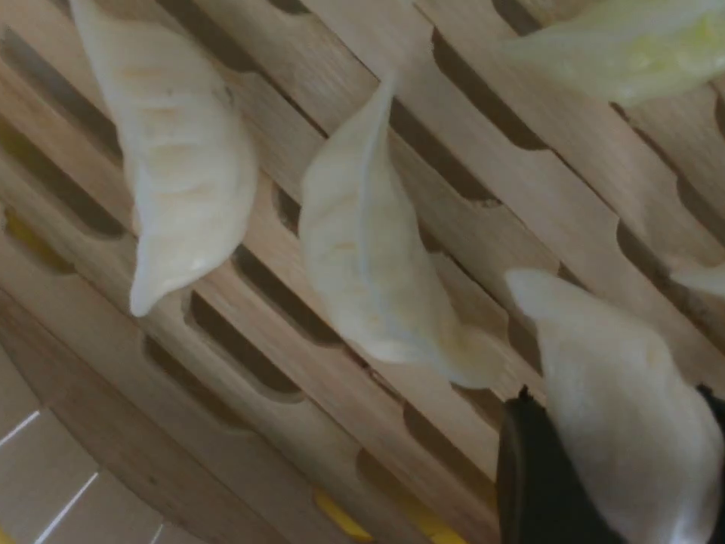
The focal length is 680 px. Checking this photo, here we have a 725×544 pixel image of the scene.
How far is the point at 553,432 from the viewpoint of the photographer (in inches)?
4.12

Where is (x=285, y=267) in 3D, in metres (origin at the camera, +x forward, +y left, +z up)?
(0.143, 0.016, 0.001)

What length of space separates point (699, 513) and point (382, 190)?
70 mm

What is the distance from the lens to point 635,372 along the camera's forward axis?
105 millimetres

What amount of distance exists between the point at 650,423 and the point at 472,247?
2.01 inches

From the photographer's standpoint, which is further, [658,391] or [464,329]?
[464,329]

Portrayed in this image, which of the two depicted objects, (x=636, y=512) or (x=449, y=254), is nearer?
(x=636, y=512)

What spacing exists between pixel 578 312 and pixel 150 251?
0.075 metres

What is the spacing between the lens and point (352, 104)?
0.429ft

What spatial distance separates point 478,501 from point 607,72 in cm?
9.3

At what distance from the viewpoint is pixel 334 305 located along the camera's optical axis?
12.8cm

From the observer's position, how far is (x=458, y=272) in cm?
14.2

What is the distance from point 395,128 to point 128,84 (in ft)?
0.161

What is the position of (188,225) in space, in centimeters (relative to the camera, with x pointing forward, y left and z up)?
(12.4, 3.2, 0.8)

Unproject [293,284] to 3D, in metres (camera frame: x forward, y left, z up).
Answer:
(0.144, 0.015, -0.003)

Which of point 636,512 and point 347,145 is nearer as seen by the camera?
point 636,512

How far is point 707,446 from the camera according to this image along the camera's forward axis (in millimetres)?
100

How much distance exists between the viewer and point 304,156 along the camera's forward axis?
5.31 inches

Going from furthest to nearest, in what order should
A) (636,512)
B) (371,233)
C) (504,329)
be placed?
(504,329), (371,233), (636,512)

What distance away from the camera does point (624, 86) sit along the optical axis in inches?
4.78

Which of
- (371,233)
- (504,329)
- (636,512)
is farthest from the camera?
(504,329)

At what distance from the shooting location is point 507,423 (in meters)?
0.111
